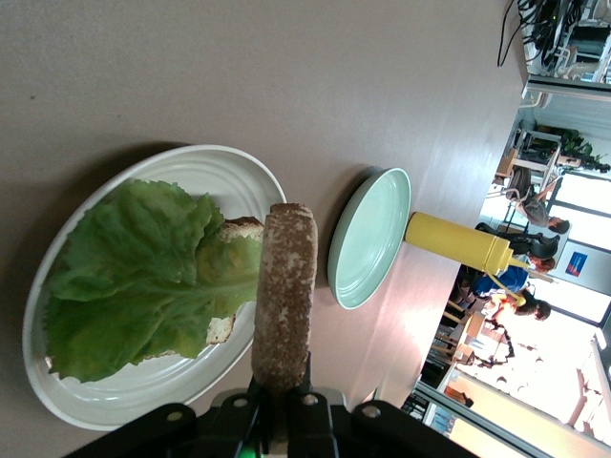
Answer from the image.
The lettuce at (143,277) lies at roughly 20.2 cm from the camera.
Of pixel (377,98) and the top bread slice at (284,291), nearest the camera position is the top bread slice at (284,291).
From the look of it, pixel (441,139) is 66.9 cm from the camera.
A string stretched from the top bread slice at (284,291) to the lettuce at (143,277) would measure 11.4 cm.
The camera is separated from pixel (50,229) by 19.0 cm.
Of pixel (171,82) and pixel (479,424), the one nearer the lens is pixel (171,82).
Pixel (201,217) has a depth from the camera of 22.0 cm.
